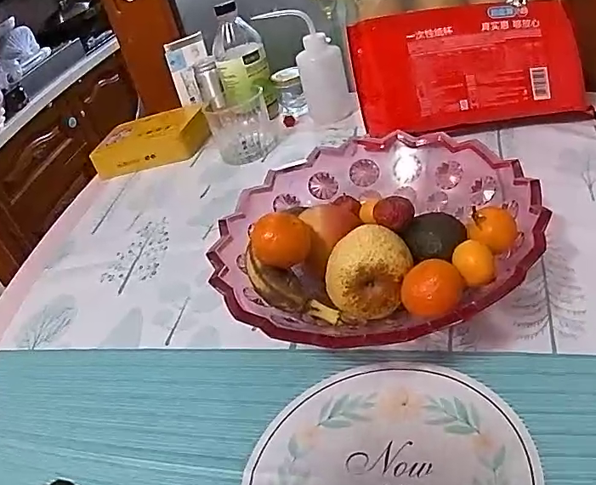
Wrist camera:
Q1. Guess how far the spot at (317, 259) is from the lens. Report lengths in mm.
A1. 412

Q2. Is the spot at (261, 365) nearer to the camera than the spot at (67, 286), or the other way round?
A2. spot at (261, 365)

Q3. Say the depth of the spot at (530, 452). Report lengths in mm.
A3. 292

